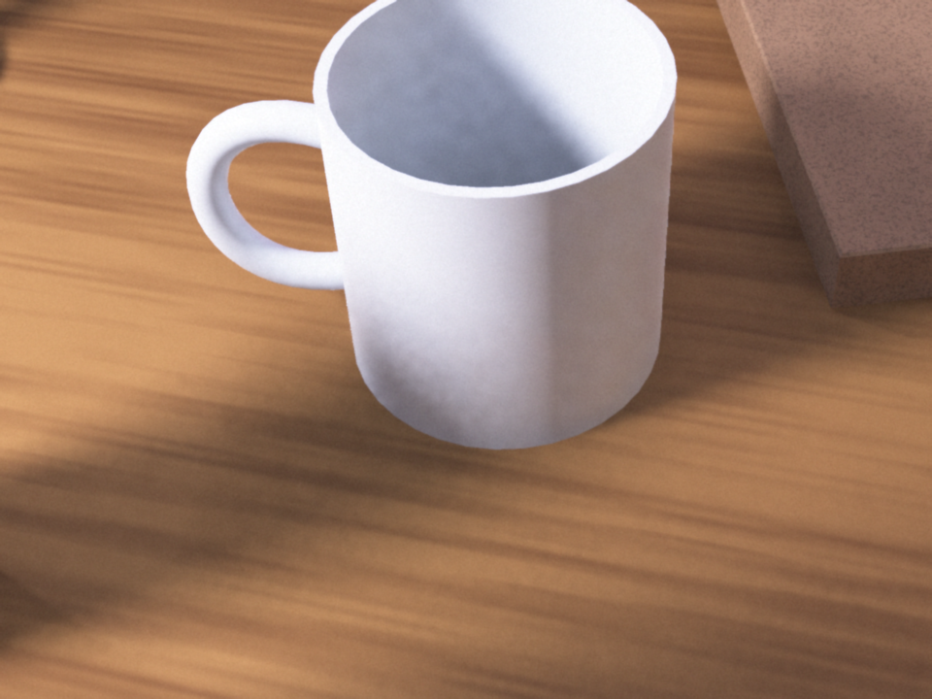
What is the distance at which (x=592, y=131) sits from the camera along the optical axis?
15.55 inches

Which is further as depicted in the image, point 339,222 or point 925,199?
point 925,199

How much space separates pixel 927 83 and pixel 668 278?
0.10m

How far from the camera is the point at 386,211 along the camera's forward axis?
0.33m

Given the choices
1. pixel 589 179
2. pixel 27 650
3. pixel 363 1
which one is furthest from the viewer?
pixel 363 1

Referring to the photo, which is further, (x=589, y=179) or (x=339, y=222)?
(x=339, y=222)

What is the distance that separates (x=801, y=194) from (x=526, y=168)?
0.253 feet

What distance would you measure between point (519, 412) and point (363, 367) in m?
0.05

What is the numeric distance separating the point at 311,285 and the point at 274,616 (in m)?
0.09

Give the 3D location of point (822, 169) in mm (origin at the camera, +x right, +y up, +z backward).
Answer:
(97, 49, -414)

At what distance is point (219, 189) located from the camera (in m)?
0.38

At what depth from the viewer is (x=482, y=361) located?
14.05 inches

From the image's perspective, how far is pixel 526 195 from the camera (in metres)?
0.32

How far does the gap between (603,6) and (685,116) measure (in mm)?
105

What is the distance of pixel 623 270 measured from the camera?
0.35 metres

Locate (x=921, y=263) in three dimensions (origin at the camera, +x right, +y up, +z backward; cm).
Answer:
(11.9, 2.2, -39.7)

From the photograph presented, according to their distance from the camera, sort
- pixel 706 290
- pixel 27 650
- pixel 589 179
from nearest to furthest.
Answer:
pixel 589 179 < pixel 27 650 < pixel 706 290

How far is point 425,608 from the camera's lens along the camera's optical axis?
351 mm

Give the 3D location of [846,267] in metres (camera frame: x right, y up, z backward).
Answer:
(0.098, 0.021, -0.395)

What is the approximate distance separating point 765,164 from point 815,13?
52 millimetres

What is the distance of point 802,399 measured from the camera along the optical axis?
1.269 ft

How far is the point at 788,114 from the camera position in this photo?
1.410ft

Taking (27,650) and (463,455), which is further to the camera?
(463,455)
